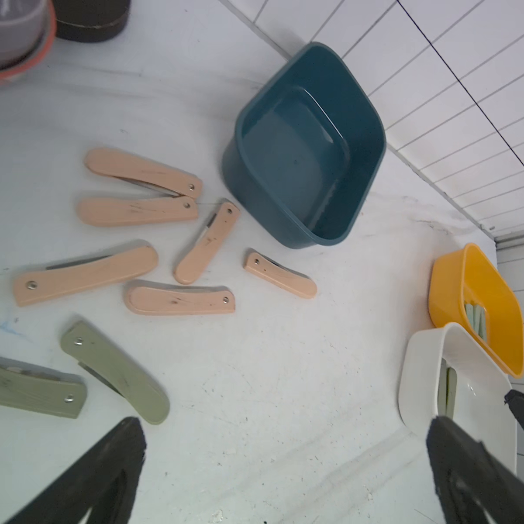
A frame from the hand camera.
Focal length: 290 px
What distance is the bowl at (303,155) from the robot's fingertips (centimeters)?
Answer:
36.3
